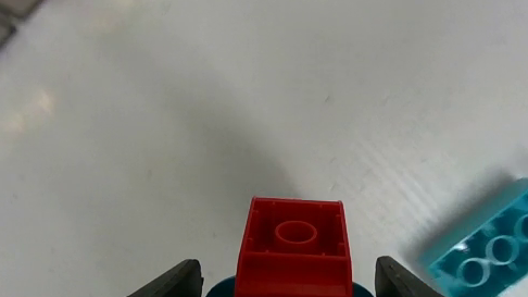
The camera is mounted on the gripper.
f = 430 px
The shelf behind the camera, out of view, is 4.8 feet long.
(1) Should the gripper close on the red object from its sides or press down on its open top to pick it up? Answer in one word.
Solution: Sides
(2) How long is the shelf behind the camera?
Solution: 4.8 feet
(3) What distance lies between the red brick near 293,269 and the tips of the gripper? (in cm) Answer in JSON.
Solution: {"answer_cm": 4}
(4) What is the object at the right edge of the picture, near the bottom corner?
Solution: It is a teal toy building brick with round tubes showing on its hollow side.
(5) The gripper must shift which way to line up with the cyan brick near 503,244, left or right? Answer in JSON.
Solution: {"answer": "right"}
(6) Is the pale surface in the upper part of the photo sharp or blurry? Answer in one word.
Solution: Blurry
